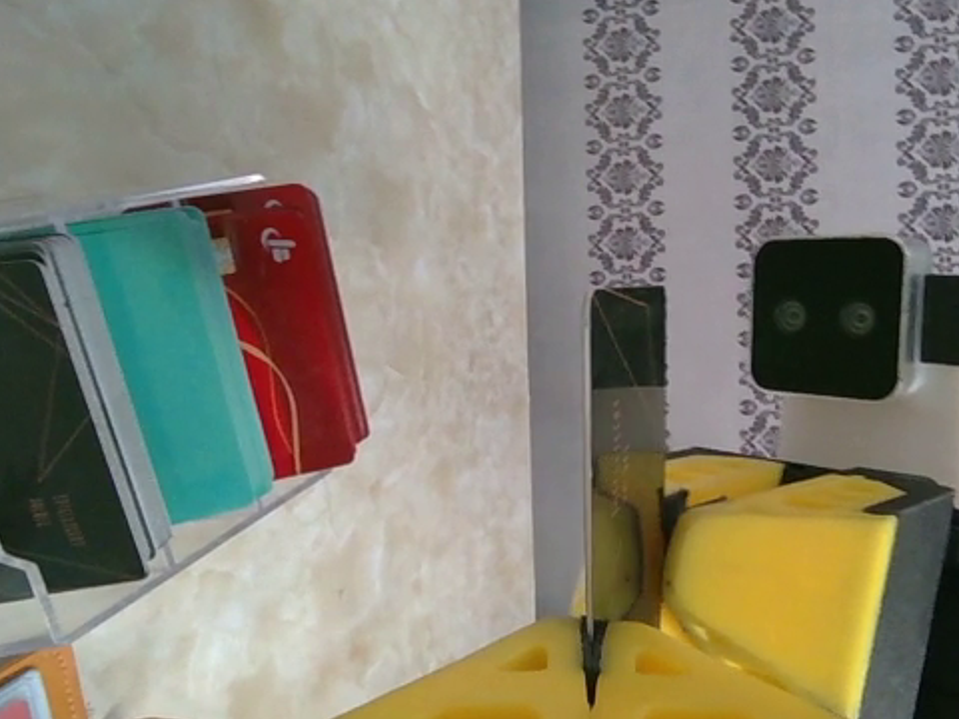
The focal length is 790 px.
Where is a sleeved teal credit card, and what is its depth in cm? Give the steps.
Position in the image: (152, 266)
Edges: (134, 215), (232, 509)
Size in pixels = sqrt((232 - 134)^2 + (509 - 215)^2) = 310 px
Physical size ≈ 8.7 cm
Depth = focal length * physical size / size in pixels = 790 * 8.7 / 310 = 22.2 cm
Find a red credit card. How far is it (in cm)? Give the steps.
Position in the image: (268, 230)
Edges: (248, 190), (338, 464)
Size in pixels = sqrt((338 - 248)^2 + (464 - 190)^2) = 288 px
Physical size ≈ 9.1 cm
Depth = focal length * physical size / size in pixels = 790 * 9.1 / 288 = 25.0 cm
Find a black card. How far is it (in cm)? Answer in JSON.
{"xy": [28, 432], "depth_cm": 18.8}
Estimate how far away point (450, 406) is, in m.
0.517
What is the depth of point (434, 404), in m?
0.494
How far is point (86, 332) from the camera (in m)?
0.187
